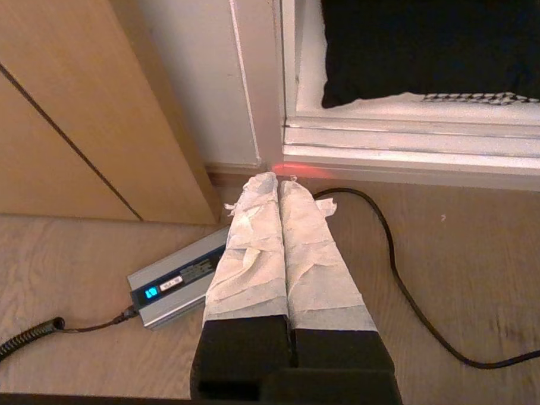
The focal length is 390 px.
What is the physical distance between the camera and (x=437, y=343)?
2.224 ft

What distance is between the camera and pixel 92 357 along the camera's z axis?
2.275 ft

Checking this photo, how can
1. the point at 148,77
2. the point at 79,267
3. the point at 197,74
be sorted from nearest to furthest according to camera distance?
the point at 148,77 < the point at 197,74 < the point at 79,267

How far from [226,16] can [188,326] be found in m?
0.528

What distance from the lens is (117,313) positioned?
0.725 m

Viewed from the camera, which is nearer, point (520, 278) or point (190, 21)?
point (190, 21)

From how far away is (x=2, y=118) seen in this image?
1.571 feet

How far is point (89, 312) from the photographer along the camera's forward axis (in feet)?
2.387

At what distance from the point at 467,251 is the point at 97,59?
69.5 cm

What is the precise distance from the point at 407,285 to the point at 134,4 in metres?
0.626

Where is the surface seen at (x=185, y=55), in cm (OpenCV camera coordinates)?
(-11.8, -20.4, 52.5)

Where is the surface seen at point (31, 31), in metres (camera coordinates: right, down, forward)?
(-0.231, -0.166, 0.352)

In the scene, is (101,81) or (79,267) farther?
(79,267)

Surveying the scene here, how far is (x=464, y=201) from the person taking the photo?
31.14 inches

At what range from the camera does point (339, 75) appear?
744mm

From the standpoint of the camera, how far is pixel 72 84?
0.414m

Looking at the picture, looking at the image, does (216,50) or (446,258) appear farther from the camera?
(446,258)

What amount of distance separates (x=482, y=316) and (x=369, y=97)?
1.424 ft

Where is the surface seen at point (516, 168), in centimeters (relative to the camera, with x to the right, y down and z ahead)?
(45.1, -6.3, 74.6)

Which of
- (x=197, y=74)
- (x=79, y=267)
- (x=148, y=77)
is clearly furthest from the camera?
(x=79, y=267)

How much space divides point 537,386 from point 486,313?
0.124 meters

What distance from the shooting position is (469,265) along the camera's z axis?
735 mm

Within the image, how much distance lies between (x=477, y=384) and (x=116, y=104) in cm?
69.2
